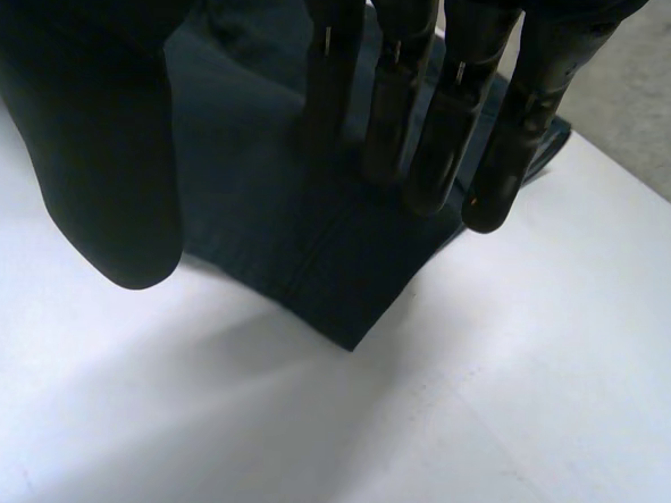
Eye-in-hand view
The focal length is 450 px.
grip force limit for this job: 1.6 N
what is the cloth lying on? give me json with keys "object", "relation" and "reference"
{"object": "dark cloth", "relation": "on", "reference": "white surface"}
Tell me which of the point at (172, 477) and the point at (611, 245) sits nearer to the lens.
The point at (172, 477)
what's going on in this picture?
a black robotic hand with its fingers pointing down is over a piece of dark cloth on a white surface.
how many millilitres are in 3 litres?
3000 millilitres
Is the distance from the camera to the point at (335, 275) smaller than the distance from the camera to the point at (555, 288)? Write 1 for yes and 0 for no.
1
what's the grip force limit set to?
1.6 N
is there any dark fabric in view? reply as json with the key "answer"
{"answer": "yes"}
